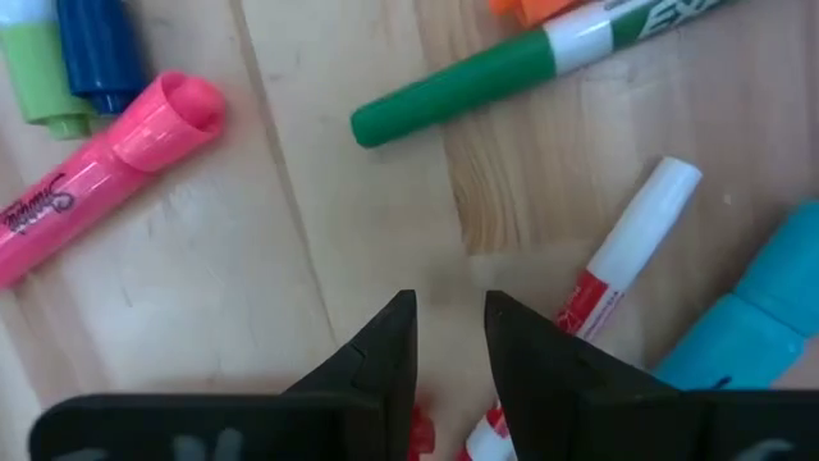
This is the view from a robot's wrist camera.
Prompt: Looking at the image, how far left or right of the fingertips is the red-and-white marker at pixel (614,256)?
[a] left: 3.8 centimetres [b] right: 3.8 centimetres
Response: b

